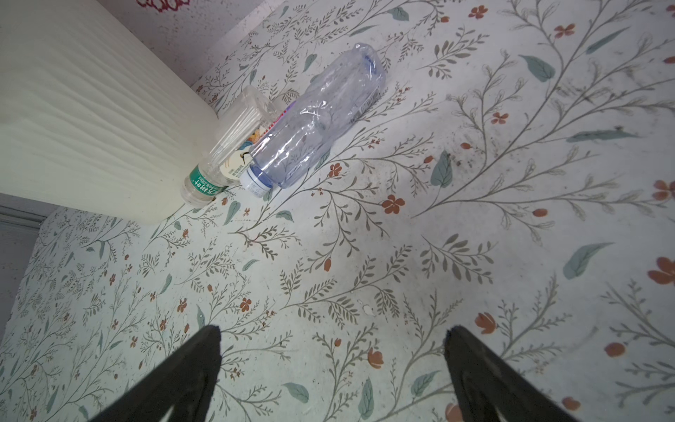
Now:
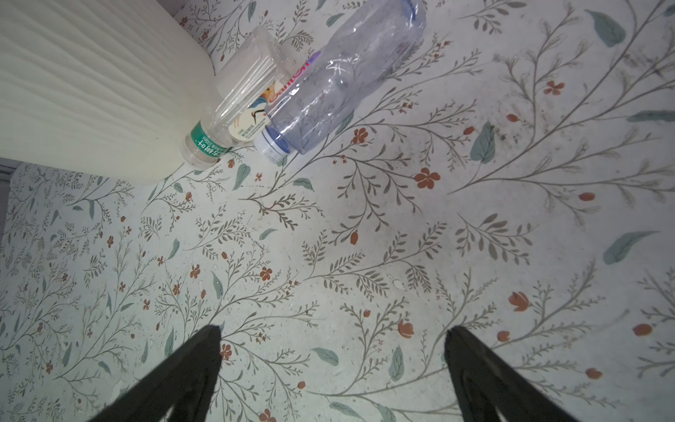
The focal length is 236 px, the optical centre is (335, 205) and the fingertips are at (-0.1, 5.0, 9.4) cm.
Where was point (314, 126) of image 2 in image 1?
[297, 164]
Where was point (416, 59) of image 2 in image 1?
[382, 103]
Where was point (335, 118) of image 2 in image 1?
[314, 156]
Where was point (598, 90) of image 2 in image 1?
[538, 117]
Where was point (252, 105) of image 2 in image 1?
[240, 147]
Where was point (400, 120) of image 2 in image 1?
[369, 154]
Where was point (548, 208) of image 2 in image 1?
[505, 225]
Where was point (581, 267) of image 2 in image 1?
[543, 283]
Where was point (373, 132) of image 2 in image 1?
[346, 166]
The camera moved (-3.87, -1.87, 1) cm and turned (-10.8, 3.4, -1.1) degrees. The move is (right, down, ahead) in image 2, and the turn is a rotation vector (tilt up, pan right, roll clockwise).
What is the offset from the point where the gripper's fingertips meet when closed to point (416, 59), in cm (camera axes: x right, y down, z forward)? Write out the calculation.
Same point in image 1: (382, 103)
Lens distortion: small
Corrected for the turn = (382, 103) rotated by (10.8, -3.4, 1.1) degrees = (374, 47)
Parallax in x = 374 - 416 = -42 px
Pixels from centre = 374 - 335 = 39 px
Depth = (focal length * move right - pixels from centre * move ahead) / parallax = (236 * (-3.87) - 39 * 1) / (-42) = (-913.32 - 39) / (-42) = -952.32 / (-42) = 22.7 cm
Right of the camera: about 7.7 cm
Down from the camera: about -13.2 cm
From the fingertips = (right, down, depth) - fingertips = (7.7, -13.2, 22.7) - (-0.1, 5.0, 9.4) = (7.8, -18.2, 13.3) cm
If I closed now, would that point be between the fingertips? no
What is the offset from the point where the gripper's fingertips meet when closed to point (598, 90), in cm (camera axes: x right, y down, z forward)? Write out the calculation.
Same point in image 1: (538, 117)
Lens distortion: small
Corrected for the turn = (538, 117) rotated by (10.8, -3.4, 1.1) degrees = (534, 72)
Parallax in x = 534 - 598 = -64 px
Pixels from centre = 534 - 335 = 199 px
Depth = (focal length * move right - pixels from centre * move ahead) / parallax = (236 * (-3.87) - 199 * 1) / (-64) = (-913.32 - 199) / (-64) = -1112.32 / (-64) = 17.4 cm
Right of the camera: about 19.5 cm
Down from the camera: about -7.9 cm
From the fingertips = (right, down, depth) - fingertips = (19.5, -7.9, 17.4) - (-0.1, 5.0, 9.4) = (19.6, -12.9, 8.0) cm
If I closed now, would that point be between the fingertips? no
